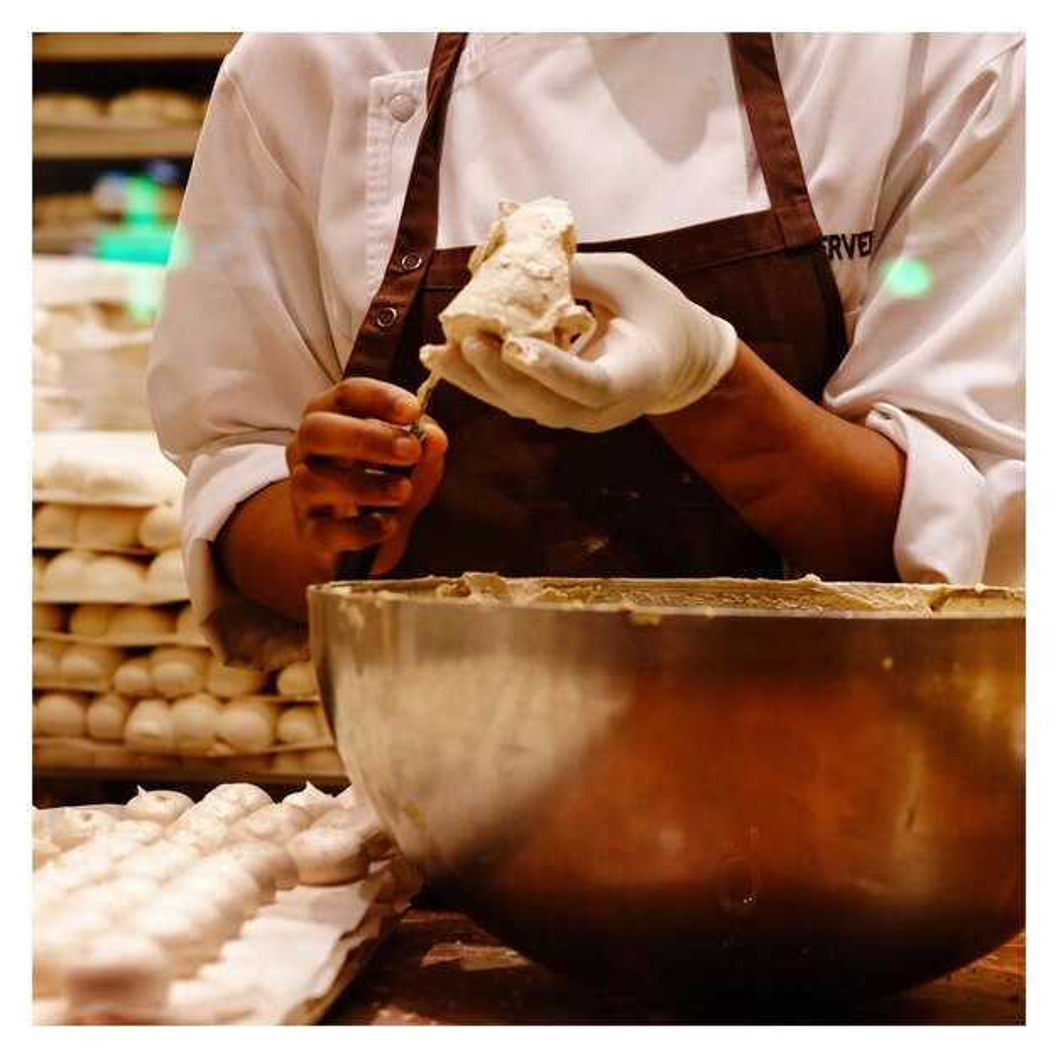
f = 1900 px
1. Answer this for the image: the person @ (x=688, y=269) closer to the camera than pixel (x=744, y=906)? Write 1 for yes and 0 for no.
0
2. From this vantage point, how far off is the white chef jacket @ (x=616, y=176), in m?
1.33 m
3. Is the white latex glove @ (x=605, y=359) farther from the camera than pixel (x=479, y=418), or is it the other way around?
pixel (x=479, y=418)
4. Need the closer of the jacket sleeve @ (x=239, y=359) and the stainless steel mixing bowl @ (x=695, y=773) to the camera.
the stainless steel mixing bowl
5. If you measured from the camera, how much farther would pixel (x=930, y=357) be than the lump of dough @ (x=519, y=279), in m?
0.29 m
